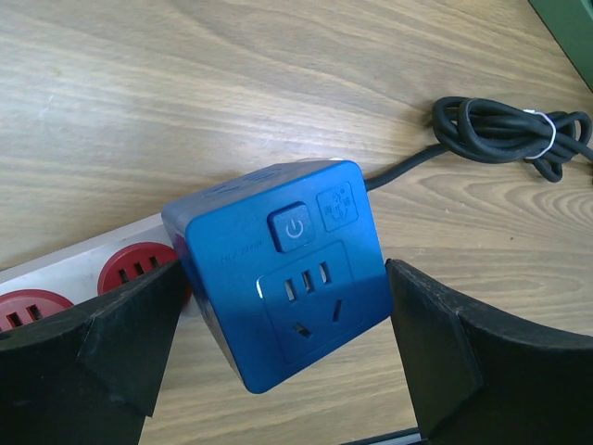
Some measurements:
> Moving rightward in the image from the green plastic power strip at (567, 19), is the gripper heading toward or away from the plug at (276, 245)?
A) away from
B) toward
A)
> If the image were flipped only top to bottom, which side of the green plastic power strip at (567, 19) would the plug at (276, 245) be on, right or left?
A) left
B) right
A)
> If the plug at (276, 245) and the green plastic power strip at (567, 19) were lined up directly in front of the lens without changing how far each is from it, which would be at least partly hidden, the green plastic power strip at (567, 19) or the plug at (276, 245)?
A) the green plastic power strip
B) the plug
A)
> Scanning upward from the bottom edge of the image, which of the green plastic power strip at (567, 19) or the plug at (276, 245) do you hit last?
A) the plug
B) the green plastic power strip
B)
